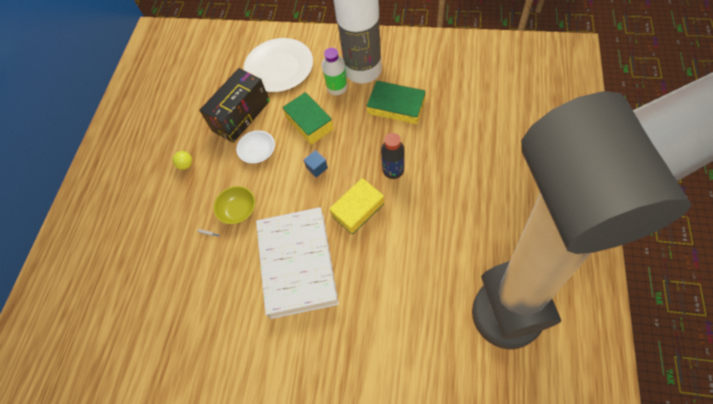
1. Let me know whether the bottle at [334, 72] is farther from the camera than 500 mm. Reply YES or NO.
YES
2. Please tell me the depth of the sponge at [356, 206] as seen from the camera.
Depth: 910 mm.
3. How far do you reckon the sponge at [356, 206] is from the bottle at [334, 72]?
311 mm or so.
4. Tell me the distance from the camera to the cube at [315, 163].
Somewhere near 965 mm.
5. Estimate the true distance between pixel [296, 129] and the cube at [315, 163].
Best guess: 126 mm.
